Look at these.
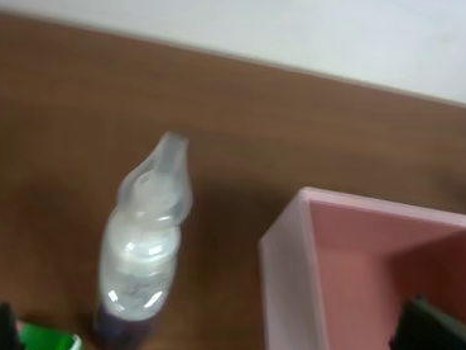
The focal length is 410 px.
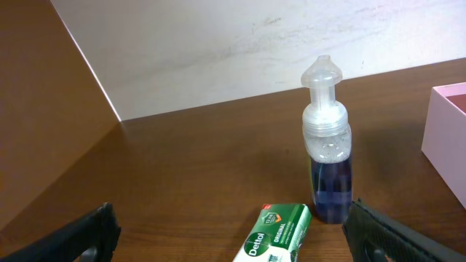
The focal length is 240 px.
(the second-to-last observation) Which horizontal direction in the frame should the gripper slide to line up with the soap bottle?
Left
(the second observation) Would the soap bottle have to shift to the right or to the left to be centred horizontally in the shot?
Left
